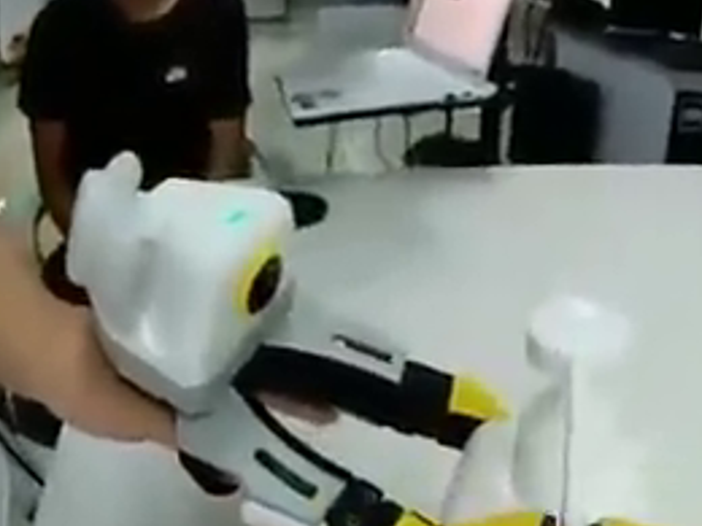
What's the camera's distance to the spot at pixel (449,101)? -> around 68.7 cm
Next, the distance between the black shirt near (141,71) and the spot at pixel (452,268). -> around 61.7 cm
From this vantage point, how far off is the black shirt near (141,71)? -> around 85.1 cm
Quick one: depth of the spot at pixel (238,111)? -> around 100.8 cm
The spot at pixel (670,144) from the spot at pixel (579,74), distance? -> around 76.1 cm
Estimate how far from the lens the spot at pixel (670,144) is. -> around 204.9 cm
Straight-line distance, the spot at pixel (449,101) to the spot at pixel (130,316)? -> around 57.9 cm
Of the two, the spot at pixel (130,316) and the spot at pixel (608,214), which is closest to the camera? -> the spot at pixel (130,316)
